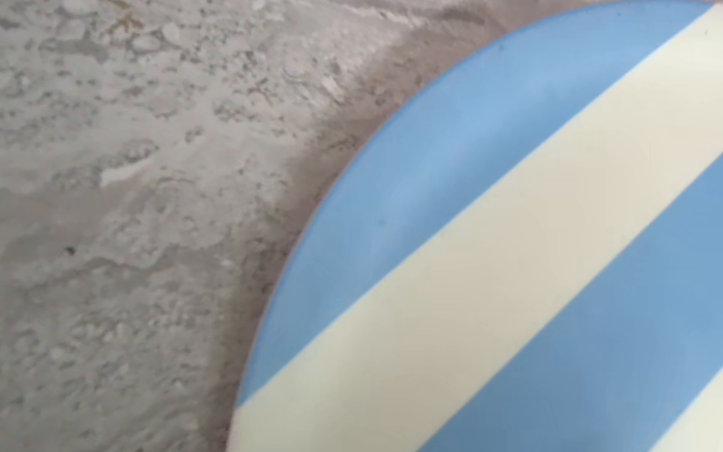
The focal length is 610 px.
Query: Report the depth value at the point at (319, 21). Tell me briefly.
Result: The point at (319, 21) lies at roughly 142 millimetres from the camera.
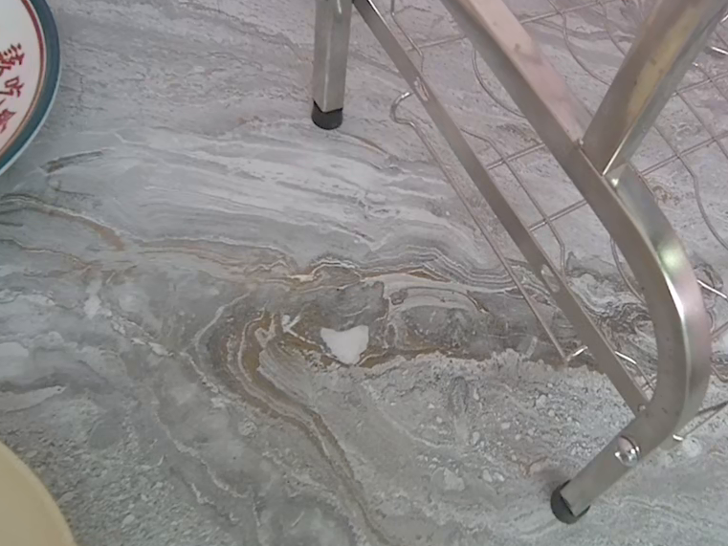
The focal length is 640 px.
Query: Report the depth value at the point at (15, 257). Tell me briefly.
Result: The point at (15, 257) lies at roughly 315 millimetres from the camera.
